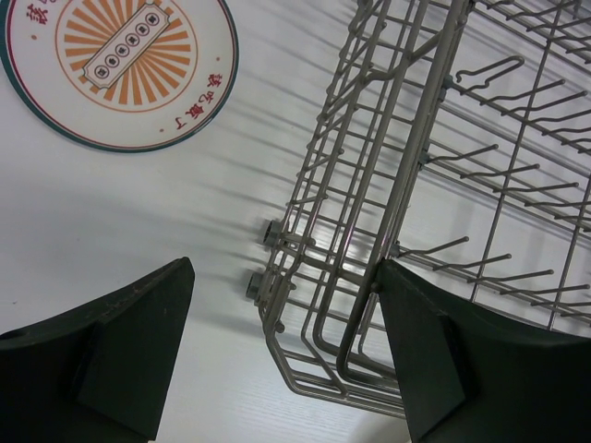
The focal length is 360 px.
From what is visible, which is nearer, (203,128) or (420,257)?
(203,128)

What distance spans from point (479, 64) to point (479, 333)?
1.461ft

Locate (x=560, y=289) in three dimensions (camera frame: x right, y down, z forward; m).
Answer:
(0.320, 0.082, 0.438)

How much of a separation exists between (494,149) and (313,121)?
0.22 meters

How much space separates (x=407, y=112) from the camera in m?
0.40

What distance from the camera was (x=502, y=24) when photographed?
0.42 m

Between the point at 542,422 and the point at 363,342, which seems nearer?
the point at 542,422

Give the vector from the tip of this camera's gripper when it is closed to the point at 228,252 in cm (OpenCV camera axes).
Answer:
(-6.4, 1.2, 21.1)

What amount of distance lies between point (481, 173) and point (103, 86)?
0.41 meters

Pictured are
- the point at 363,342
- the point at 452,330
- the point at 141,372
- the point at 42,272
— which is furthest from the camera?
the point at 363,342

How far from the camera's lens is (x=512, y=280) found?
16.88 inches

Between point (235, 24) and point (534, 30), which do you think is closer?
point (235, 24)

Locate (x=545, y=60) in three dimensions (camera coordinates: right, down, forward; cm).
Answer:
(30.3, -20.0, 44.1)

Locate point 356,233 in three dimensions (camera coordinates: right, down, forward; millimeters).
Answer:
(61, 11, 384)

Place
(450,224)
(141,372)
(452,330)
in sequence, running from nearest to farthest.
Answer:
(452,330) < (141,372) < (450,224)

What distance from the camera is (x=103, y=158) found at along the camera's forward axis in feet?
1.11

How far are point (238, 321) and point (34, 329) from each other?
0.29 m

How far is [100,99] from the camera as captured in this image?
33.3cm

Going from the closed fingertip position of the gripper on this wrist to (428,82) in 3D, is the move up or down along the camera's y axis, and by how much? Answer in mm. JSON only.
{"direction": "up", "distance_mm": 77}

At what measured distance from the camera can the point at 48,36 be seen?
32.3 cm

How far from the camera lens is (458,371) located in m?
0.08

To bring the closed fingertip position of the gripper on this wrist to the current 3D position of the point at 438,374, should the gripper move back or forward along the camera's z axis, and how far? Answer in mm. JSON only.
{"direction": "back", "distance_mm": 60}

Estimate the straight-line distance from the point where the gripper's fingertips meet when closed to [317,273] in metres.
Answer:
0.23

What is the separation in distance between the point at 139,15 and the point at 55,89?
0.10 meters

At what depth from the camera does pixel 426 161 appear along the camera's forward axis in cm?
39.5

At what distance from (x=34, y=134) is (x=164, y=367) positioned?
0.31 m

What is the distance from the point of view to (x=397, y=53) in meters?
0.40
